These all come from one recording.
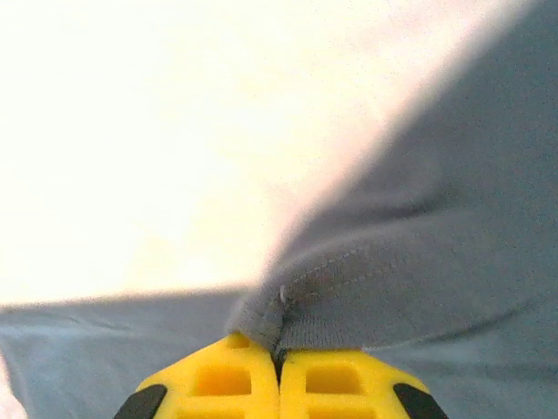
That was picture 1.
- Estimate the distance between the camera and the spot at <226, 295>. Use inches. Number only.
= 7.6
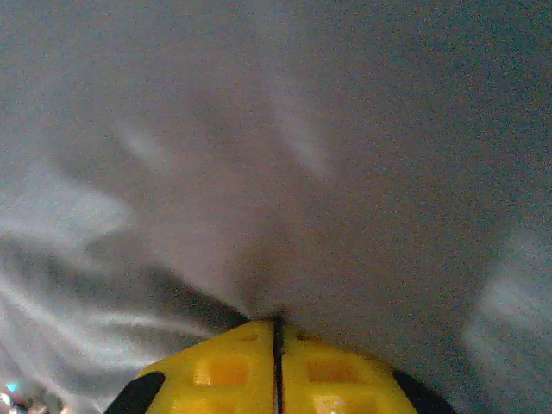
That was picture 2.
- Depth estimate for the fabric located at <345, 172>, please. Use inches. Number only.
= 2.4
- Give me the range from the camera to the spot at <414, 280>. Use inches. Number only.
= 2.6
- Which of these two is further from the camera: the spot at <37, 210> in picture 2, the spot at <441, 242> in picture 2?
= spot at <37, 210> in picture 2
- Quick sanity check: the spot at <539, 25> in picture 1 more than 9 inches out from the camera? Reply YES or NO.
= NO.
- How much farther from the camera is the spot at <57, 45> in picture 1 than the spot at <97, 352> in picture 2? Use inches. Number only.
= 1.6
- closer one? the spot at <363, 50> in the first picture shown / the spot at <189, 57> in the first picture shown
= spot at <363, 50> in the first picture shown
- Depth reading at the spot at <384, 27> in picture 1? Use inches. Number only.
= 4.9
